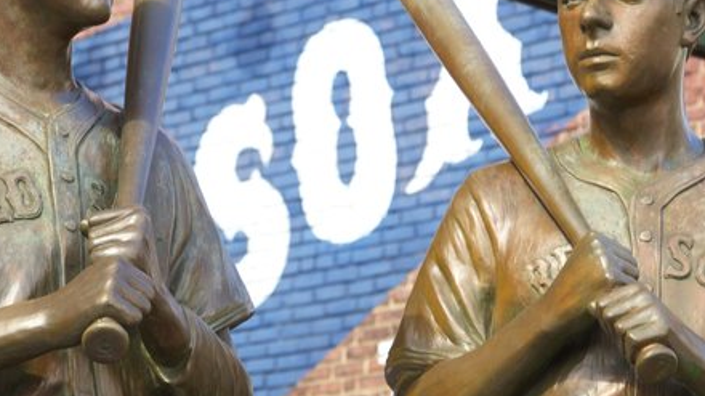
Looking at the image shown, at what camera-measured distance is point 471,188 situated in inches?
179

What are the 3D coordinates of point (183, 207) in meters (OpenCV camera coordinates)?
(-0.26, 0.01, 4.03)

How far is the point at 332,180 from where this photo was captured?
1369 centimetres

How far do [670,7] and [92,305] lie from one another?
1.37 metres

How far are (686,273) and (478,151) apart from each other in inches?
344

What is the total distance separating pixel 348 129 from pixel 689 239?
366 inches

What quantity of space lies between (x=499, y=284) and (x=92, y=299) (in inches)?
42.8

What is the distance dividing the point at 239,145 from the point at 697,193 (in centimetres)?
969

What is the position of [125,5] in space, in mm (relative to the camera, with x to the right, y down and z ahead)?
(-1253, -1063, 14366)

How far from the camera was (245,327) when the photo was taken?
13755mm

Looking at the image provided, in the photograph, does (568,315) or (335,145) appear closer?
(568,315)

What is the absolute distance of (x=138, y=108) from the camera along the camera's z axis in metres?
3.94

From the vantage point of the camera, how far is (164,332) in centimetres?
372

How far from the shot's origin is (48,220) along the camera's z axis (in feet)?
12.6

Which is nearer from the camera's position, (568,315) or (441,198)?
(568,315)

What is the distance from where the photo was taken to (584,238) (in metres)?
4.21

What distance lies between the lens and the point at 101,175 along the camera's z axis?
12.9 feet

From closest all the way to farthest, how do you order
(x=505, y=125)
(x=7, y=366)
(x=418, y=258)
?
(x=7, y=366) < (x=505, y=125) < (x=418, y=258)

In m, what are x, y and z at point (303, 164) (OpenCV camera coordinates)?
(-0.26, -0.18, 13.83)

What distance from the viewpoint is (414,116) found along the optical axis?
528 inches

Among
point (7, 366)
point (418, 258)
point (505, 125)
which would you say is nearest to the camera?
point (7, 366)

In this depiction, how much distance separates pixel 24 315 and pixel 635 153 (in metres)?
1.37

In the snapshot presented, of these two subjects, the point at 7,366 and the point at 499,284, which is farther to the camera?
the point at 499,284
